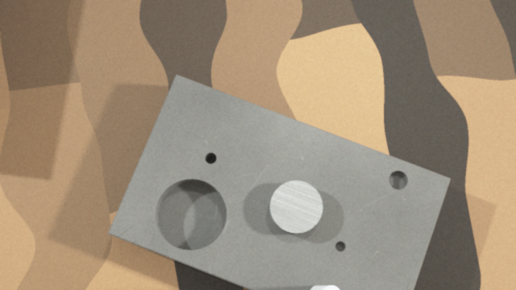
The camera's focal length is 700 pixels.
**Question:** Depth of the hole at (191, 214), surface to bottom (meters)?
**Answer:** 0.009

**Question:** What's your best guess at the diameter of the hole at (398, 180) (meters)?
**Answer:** 0.009

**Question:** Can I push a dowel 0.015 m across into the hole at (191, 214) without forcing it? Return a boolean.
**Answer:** true

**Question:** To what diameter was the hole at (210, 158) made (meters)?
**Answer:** 0.005

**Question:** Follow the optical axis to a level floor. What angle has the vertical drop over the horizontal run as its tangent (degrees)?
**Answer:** 78

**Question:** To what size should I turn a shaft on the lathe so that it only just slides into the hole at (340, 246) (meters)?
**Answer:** 0.005

